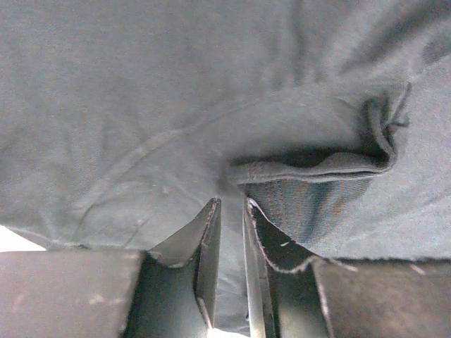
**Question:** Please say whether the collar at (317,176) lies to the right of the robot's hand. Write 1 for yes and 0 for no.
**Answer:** 1

